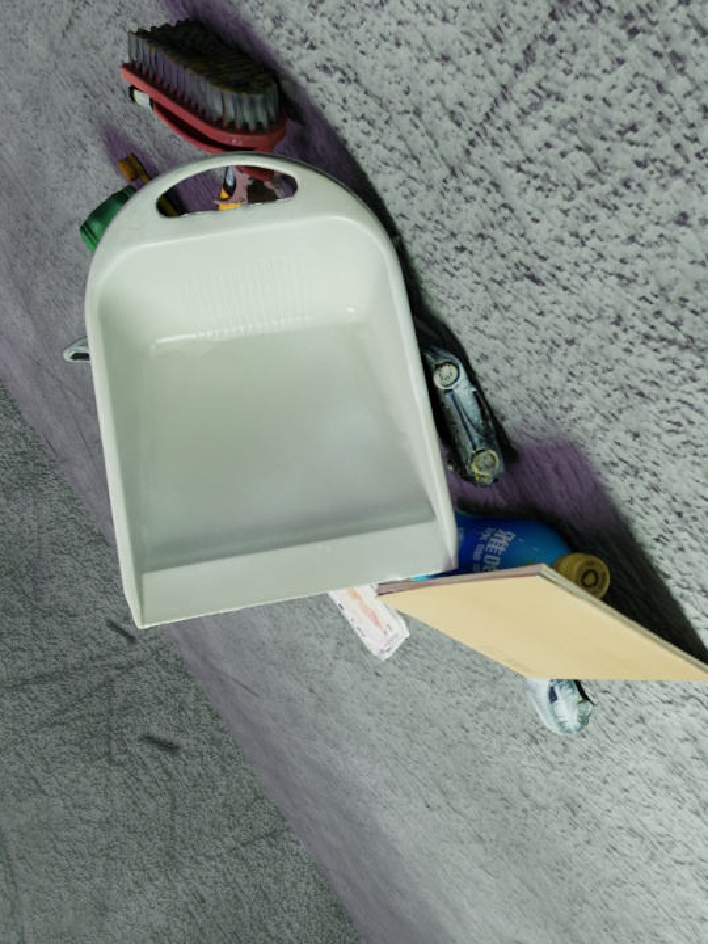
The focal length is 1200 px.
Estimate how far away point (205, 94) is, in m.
0.80
